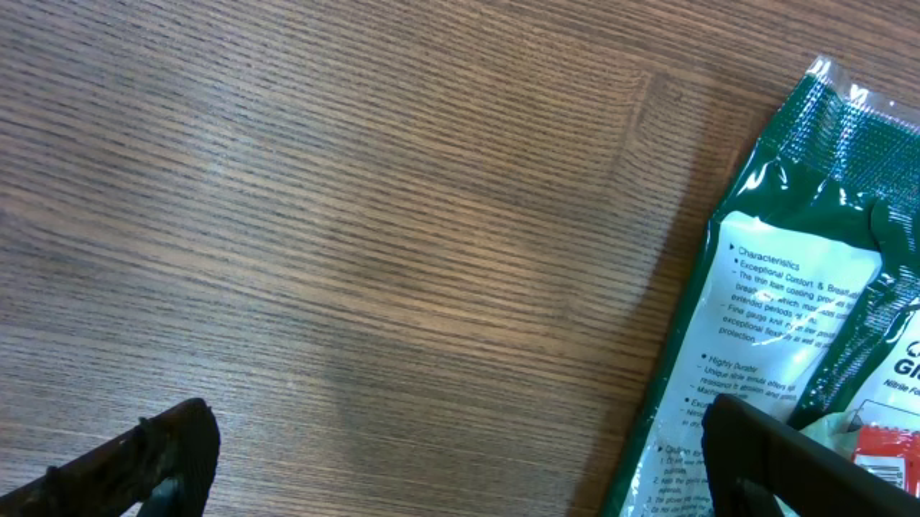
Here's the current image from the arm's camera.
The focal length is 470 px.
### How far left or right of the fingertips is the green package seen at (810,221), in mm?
Right: 109 millimetres.

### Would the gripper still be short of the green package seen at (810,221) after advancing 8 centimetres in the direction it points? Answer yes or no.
No.

